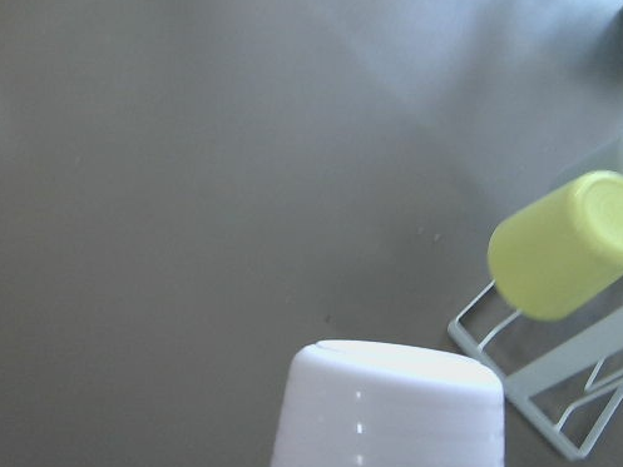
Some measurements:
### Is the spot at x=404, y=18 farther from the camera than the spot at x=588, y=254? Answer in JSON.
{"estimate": true}

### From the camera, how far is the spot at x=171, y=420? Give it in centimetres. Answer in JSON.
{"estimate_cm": 37.7}

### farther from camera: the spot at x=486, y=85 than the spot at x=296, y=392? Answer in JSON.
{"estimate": true}

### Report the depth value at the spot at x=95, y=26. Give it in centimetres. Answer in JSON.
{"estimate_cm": 52.7}

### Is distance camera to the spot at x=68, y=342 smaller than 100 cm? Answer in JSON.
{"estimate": true}

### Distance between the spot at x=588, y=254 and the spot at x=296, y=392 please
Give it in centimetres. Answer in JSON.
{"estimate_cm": 24.9}

